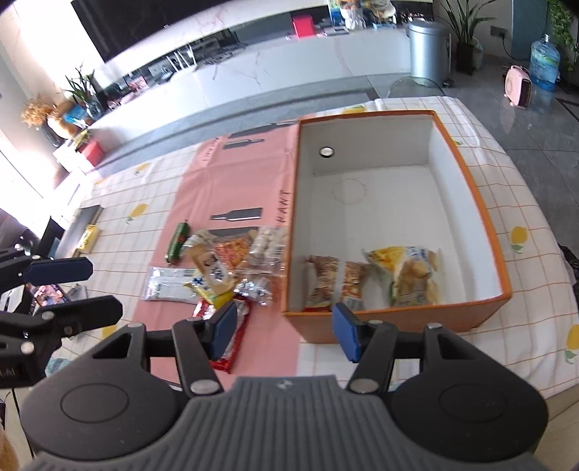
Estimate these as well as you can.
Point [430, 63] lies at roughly 1155 millimeters from the camera.
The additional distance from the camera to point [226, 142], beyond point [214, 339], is 522 millimeters.
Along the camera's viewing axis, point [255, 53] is 1368 millimeters out.
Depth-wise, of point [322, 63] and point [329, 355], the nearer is point [329, 355].
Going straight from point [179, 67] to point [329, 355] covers 2067 millimeters.
